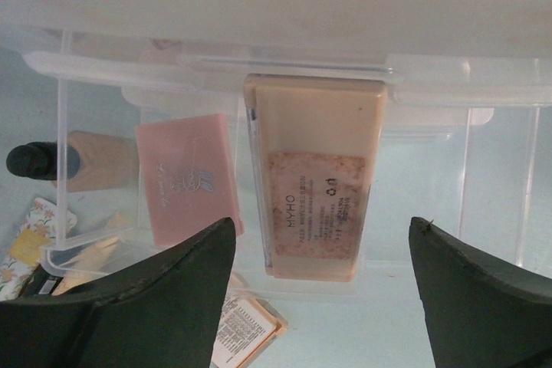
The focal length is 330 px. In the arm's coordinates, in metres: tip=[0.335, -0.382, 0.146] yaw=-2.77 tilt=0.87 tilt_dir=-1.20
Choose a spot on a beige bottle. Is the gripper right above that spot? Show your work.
Beige bottle: pixel (315, 115)
Going straight down, the gripper lands at: (321, 224)
Error right in the image ≈ -0.002 m
Error up in the image ≈ 0.043 m
Image right, in the arm's axes = (cos(yaw), sin(yaw)) = (cos(-2.77), sin(-2.77)) = (-0.932, -0.363)
Image up, in the arm's axes = (-sin(yaw), cos(yaw)) = (0.363, -0.932)
Move = error right × image right + error up × image up = -0.002 × (-0.932, -0.363) + 0.043 × (0.363, -0.932) = (0.017, -0.039) m
New position = tip + move = (0.335, -0.382) + (0.017, -0.039) = (0.352, -0.421) m
Distance to move = √(0.017² + (-0.039)²) = 0.043 m
Lined up (within 0.02 m)? 0.043 ≥ 0.02, so no
